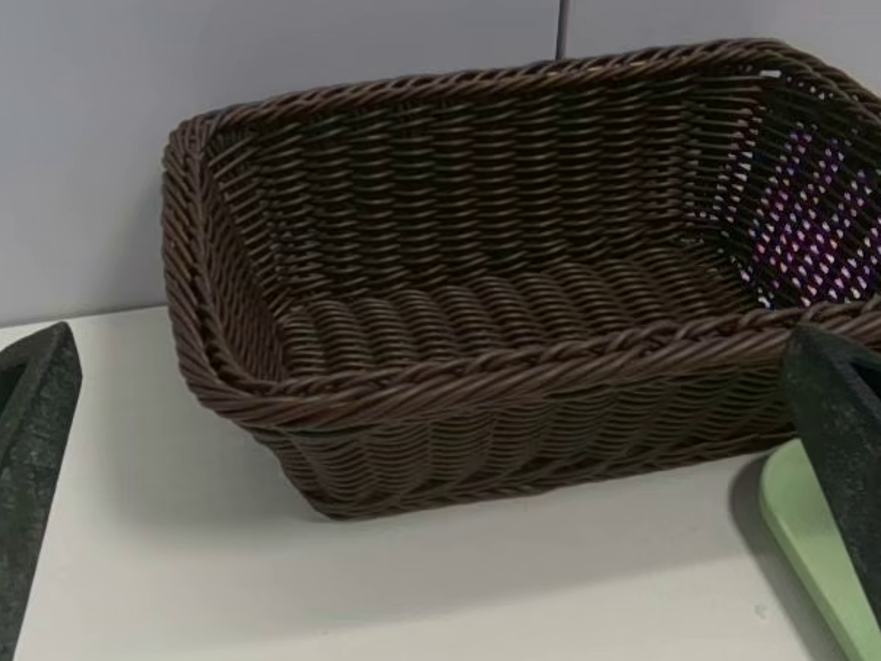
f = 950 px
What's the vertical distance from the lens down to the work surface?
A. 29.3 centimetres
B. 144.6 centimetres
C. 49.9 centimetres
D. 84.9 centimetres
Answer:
A
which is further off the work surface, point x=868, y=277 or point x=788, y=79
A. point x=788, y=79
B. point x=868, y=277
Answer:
A
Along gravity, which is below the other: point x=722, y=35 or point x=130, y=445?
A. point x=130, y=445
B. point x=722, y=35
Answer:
A
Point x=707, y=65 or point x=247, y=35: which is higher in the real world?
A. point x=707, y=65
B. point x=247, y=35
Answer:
B
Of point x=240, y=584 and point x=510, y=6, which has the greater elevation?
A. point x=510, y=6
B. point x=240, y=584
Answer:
A
